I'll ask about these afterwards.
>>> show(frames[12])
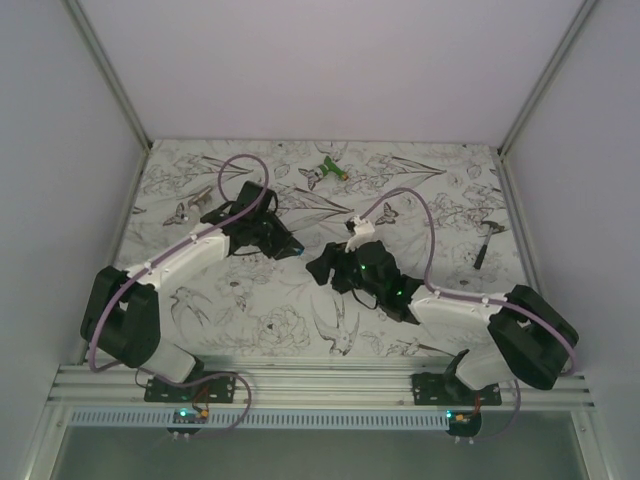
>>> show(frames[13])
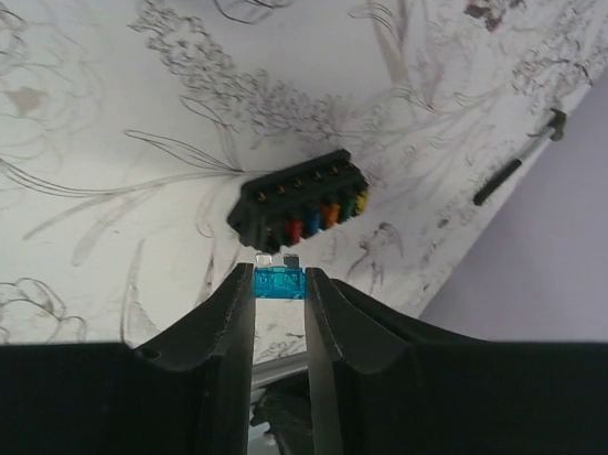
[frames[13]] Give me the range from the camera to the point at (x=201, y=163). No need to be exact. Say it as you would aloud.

twenty-five centimetres

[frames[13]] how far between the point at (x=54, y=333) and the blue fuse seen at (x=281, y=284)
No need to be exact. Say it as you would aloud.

twenty centimetres

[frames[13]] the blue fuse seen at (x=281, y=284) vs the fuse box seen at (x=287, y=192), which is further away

the fuse box

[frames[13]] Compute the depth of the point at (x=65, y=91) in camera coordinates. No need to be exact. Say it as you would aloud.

eighteen centimetres

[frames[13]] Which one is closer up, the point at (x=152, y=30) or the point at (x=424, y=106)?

the point at (x=152, y=30)

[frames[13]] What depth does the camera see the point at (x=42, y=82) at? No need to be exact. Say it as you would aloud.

seventeen centimetres

